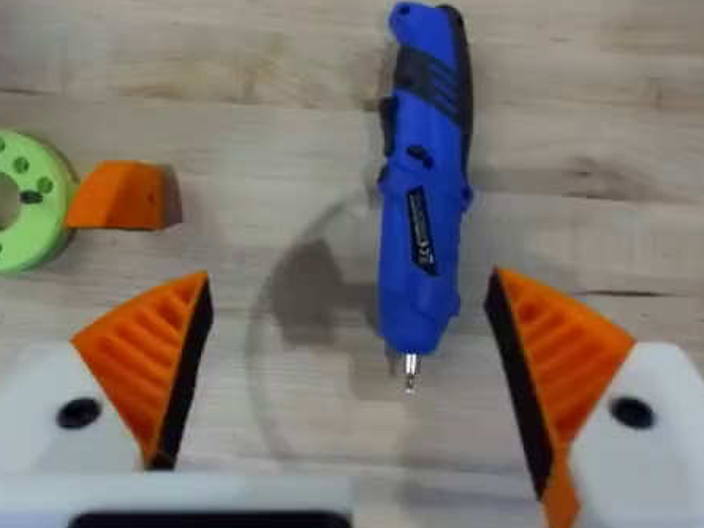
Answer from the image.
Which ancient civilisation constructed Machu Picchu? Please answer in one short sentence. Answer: Machu Picchu was constructed by the Inca civilisation.
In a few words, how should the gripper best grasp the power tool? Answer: Across the body, avoiding the metal tip.
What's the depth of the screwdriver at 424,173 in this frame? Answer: About 325 millimeters from the camera.
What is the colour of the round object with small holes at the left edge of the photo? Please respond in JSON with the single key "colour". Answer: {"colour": "green"}
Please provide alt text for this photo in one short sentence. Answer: A blue electric screwdriver lies on a wooden surface between two orange-padded gripper fingers.
